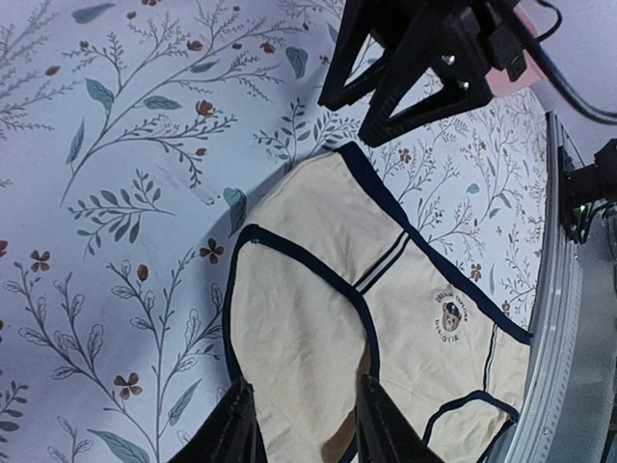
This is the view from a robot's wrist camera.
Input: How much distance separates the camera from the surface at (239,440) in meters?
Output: 0.073 m.
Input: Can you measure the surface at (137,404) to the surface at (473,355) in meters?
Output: 0.254 m.
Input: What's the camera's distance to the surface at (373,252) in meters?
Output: 0.212 m.
